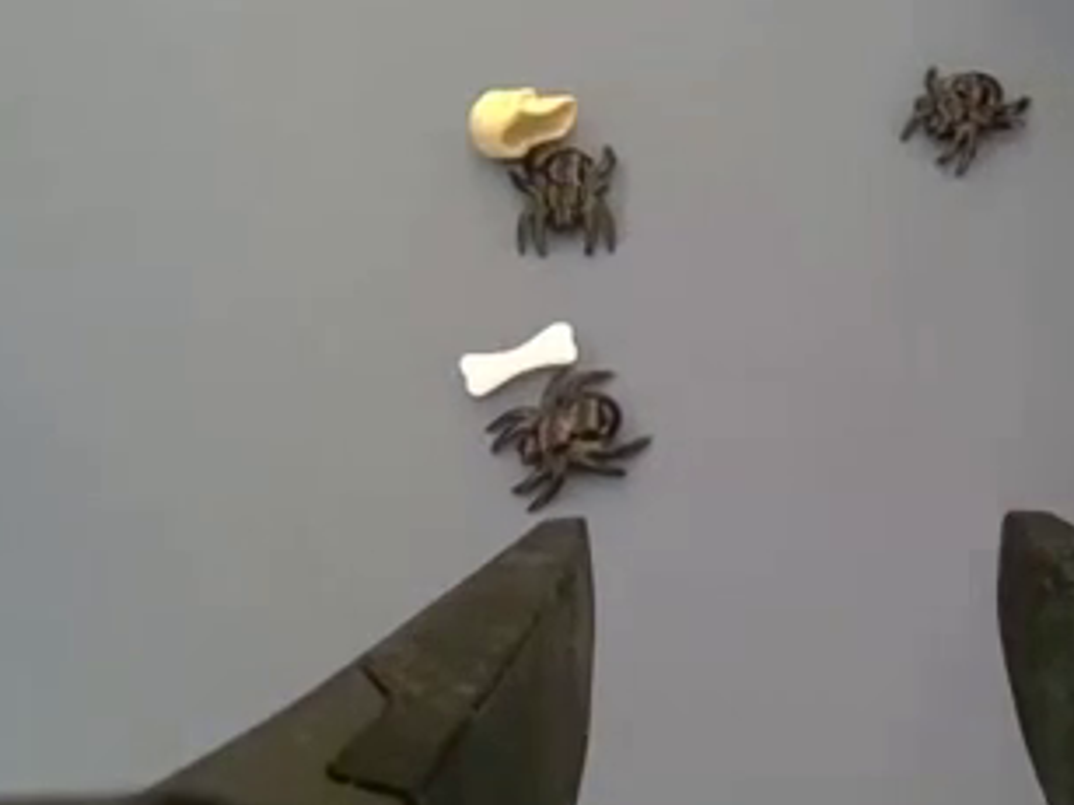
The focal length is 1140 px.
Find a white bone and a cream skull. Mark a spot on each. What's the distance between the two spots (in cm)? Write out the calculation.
White bone: pixel (523, 362), depth ≈ 24.6 cm
Cream skull: pixel (519, 117), depth ≈ 26.2 cm
Offset across the image ≈ 5.7 cm
Depth offset = 26.2 − 24.6 = 1.6 cm
Total distance = √(offset across the image² + depth offset²) = √(5.7² + 1.6²) = 5.9 cm
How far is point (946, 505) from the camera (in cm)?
23.2
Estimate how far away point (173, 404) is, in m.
0.249
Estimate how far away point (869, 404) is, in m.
0.242
